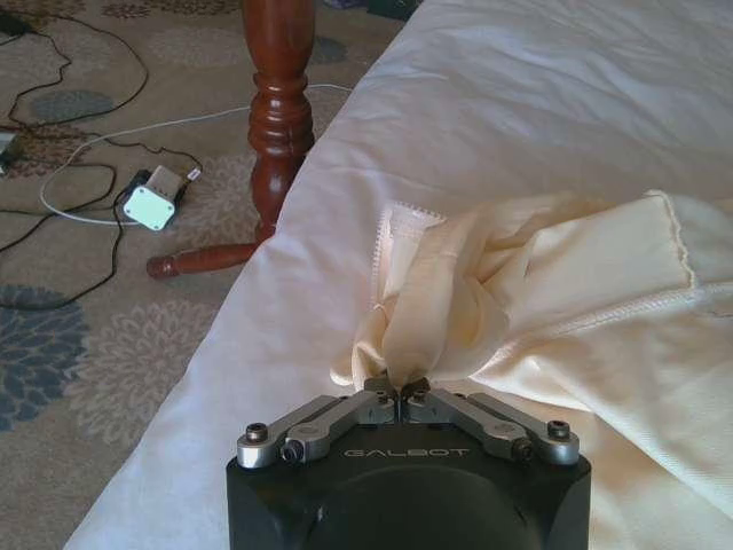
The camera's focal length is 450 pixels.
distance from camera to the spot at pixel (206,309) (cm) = 99
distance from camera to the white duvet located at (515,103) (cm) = 47
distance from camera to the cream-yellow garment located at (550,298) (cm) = 23
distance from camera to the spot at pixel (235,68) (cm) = 184
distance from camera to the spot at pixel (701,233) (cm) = 24
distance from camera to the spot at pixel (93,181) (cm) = 123
